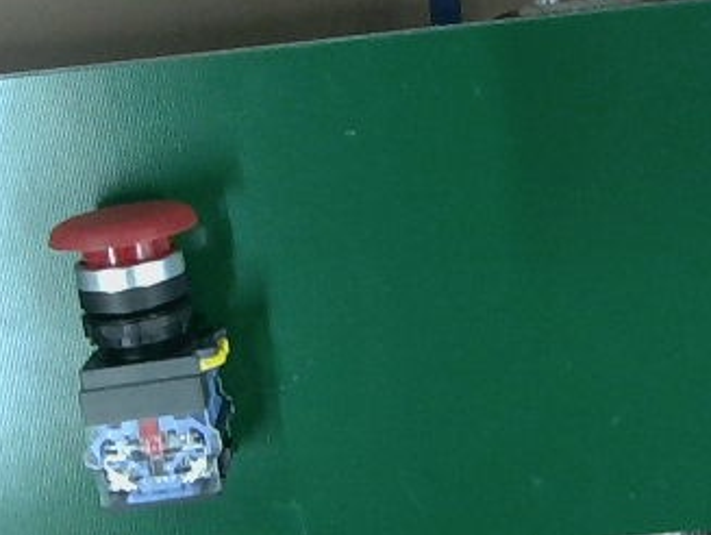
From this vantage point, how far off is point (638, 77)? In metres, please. 0.276 metres
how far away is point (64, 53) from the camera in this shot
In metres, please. 0.346 metres
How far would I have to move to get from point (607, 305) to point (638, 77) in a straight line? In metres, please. 0.064 metres
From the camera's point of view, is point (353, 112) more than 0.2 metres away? yep
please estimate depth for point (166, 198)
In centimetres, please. 28.4 centimetres
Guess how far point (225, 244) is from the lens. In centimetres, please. 28.7 centimetres
